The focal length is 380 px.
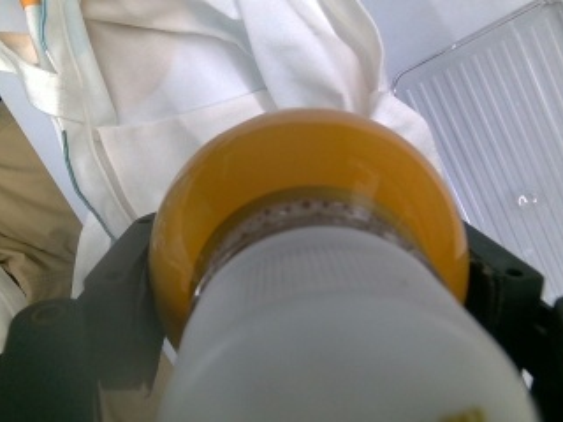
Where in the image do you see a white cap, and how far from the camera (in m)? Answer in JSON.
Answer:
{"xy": [335, 334], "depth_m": 0.056}

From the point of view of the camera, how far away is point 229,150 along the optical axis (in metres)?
0.09

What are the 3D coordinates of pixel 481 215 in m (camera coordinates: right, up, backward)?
(0.154, -0.003, -0.304)

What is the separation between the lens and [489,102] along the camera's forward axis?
28.9 cm

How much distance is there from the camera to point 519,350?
0.09 m

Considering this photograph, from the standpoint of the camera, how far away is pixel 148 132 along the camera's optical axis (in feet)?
0.97

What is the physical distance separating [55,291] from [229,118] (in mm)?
294

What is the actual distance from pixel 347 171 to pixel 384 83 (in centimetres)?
13.1

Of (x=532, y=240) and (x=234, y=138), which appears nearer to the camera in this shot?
(x=234, y=138)

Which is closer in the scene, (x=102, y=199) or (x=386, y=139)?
(x=386, y=139)

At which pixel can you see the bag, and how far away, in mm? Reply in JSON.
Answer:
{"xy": [194, 71], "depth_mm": 293}

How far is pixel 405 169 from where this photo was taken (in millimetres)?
91

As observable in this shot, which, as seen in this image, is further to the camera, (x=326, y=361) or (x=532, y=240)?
(x=532, y=240)

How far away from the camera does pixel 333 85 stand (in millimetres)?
214

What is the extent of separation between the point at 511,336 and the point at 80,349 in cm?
9.0

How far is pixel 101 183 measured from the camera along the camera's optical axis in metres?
0.24

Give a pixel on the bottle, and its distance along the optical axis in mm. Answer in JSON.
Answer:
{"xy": [308, 176], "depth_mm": 87}

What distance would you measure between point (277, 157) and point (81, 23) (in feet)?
0.78

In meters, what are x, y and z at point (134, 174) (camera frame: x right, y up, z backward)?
(-0.107, 0.026, -0.272)

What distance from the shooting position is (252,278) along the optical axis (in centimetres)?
6.7
